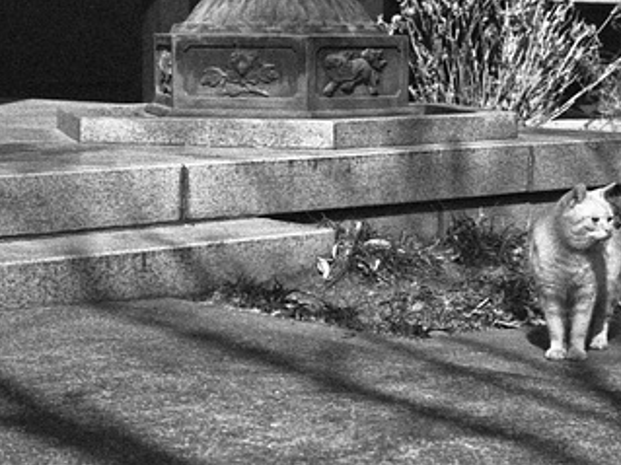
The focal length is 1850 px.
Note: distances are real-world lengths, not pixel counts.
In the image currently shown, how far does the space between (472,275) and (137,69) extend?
31.0ft

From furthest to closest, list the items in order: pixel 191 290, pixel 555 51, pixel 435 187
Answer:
pixel 555 51 > pixel 435 187 > pixel 191 290

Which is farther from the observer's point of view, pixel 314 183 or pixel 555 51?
pixel 555 51

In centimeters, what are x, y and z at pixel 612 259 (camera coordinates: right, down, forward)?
(97, 9, 590)

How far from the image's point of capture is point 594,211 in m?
5.65

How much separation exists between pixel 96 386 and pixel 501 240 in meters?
3.25

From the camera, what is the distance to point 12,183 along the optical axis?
22.1ft

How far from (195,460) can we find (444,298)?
2.84 m

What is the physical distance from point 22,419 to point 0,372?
2.01 ft

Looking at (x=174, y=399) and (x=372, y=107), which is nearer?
(x=174, y=399)

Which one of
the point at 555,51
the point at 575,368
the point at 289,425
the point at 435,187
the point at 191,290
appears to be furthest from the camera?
the point at 555,51

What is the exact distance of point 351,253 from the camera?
24.2 ft

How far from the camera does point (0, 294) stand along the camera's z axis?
6.27m

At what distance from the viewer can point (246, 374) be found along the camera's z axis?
531cm

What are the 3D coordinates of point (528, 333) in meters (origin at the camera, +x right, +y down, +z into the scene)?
(0.76, 0.35, 6.38)

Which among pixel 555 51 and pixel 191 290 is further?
pixel 555 51

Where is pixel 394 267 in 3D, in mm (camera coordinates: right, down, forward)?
(337, 141, 7419)

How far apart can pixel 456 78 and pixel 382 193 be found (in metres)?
3.54

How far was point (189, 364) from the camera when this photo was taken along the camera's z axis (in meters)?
5.44

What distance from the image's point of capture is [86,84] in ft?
53.3

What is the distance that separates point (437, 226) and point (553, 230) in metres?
2.33

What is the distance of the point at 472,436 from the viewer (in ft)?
15.0

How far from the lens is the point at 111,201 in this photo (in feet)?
23.0
